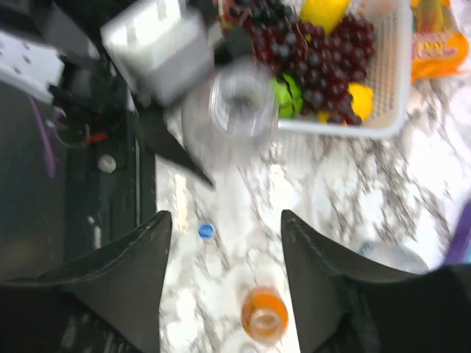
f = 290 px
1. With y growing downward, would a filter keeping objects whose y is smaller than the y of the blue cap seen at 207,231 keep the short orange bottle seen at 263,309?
no
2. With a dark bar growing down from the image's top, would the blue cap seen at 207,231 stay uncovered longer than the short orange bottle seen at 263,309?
no
